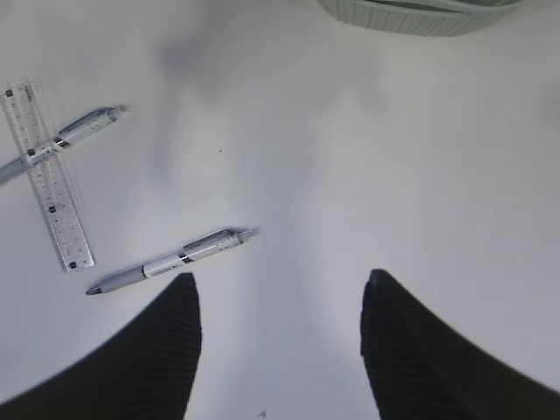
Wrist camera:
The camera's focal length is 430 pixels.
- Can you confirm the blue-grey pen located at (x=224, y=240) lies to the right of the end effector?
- no
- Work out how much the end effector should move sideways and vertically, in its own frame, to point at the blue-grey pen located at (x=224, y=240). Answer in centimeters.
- Go 3.9 cm left and 10.3 cm down.
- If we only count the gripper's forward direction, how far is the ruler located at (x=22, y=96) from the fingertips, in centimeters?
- Estimated 27.4 cm.
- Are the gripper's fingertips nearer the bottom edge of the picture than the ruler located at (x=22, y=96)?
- Yes.
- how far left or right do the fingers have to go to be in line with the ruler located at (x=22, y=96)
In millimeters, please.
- It's 211 mm left.
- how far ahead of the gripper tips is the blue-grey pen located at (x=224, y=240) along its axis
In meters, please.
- Roughly 0.199 m.
